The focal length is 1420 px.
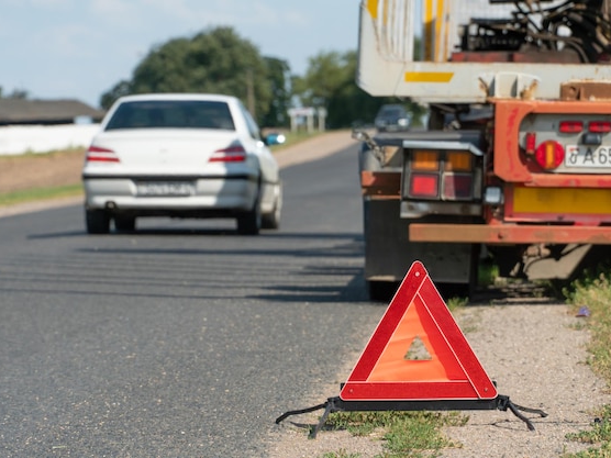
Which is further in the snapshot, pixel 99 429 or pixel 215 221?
pixel 215 221

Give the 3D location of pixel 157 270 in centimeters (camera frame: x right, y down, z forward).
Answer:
(-127, 36, 1221)

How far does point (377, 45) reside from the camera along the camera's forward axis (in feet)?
31.2

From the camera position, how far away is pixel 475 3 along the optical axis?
10.8 meters

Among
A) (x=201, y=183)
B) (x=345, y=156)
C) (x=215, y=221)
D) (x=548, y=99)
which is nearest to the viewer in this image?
(x=548, y=99)

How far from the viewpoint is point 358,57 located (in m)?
9.51

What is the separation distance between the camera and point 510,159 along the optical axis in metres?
8.57

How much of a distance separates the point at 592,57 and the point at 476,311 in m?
2.06

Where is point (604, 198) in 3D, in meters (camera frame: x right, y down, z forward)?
(1.84, -0.19, 8.71)

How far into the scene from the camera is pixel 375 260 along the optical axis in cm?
949

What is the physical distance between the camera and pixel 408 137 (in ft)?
30.3

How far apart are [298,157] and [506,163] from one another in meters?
52.2

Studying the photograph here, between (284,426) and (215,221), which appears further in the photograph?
(215,221)

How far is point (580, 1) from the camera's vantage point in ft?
34.6

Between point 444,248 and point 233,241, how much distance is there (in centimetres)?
631

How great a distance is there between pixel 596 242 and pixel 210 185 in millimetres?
7536

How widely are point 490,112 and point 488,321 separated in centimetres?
146

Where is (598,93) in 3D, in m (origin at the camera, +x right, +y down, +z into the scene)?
(1.81, -0.84, 8.77)

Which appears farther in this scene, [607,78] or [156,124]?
[156,124]

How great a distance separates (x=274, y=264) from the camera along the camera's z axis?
12.9 meters

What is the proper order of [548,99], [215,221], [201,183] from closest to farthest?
1. [548,99]
2. [201,183]
3. [215,221]

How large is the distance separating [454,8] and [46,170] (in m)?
48.2

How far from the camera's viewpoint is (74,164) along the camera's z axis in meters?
61.3
